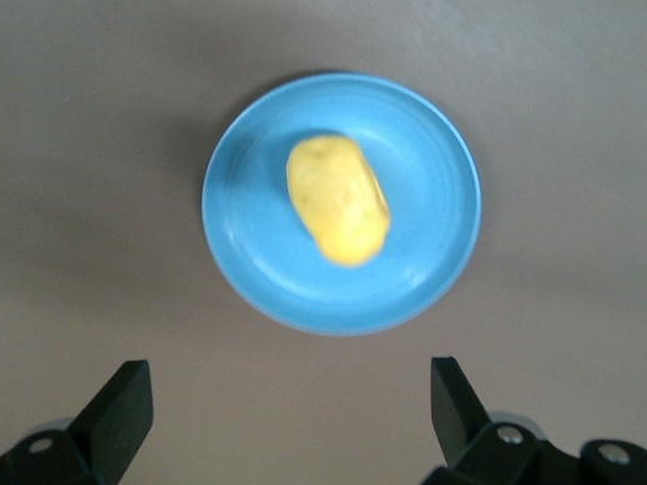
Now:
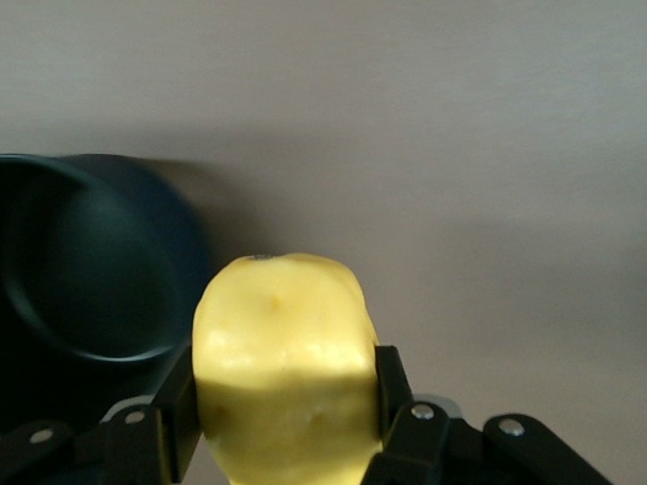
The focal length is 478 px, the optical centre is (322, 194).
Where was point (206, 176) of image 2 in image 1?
out of view
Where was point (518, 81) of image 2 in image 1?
out of view
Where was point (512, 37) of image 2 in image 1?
out of view
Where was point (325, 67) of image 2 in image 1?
out of view
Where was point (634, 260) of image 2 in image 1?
[166, 156]
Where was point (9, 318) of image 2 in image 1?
out of view
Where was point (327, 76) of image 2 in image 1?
out of view
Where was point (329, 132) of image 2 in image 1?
out of view
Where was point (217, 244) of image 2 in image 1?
out of view
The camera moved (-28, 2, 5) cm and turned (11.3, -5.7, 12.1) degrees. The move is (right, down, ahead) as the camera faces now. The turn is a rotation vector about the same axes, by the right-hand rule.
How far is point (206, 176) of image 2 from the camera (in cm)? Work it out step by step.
In image 1: out of view, so can't triangulate
Estimated depth ≈ 32.3 cm
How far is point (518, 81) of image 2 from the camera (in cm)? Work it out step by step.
In image 1: out of view, so can't triangulate
Estimated depth ≈ 29.8 cm
